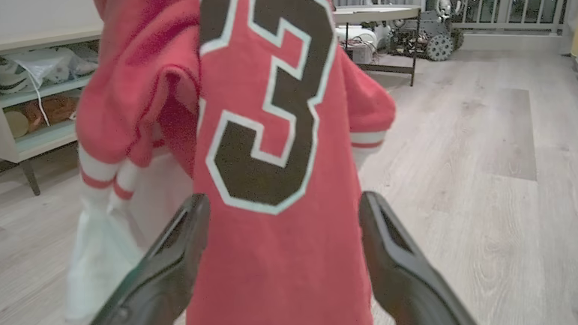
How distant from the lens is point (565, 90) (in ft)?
6.99

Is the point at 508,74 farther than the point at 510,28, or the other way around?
the point at 510,28

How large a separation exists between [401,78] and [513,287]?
196.0 centimetres

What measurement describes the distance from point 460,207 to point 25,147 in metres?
1.43

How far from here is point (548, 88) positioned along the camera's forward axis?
7.147ft

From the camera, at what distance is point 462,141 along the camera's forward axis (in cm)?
154.7

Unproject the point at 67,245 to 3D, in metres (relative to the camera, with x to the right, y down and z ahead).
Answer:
(-0.606, 0.230, 1.022)

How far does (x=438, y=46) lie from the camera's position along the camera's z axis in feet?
10.08

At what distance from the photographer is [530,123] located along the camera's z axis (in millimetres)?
1690

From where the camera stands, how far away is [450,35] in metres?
3.12

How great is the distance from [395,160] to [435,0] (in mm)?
2432

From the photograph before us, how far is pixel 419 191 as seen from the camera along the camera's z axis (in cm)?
119.6

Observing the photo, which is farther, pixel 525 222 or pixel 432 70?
pixel 432 70

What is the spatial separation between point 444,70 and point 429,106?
933mm

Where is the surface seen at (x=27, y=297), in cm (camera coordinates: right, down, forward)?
(-59.6, 30.9, 84.6)

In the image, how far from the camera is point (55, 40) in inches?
50.48

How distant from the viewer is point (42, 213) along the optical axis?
1.19m

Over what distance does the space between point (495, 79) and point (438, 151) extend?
1.35m

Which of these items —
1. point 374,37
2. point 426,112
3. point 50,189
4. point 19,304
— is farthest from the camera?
point 374,37

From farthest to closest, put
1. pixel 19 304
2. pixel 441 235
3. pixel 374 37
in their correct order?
pixel 374 37
pixel 441 235
pixel 19 304

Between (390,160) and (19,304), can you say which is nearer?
(19,304)

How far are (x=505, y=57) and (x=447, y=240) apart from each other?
274.4 cm

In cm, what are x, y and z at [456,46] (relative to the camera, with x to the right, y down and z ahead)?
(149.5, -103.4, 332.5)
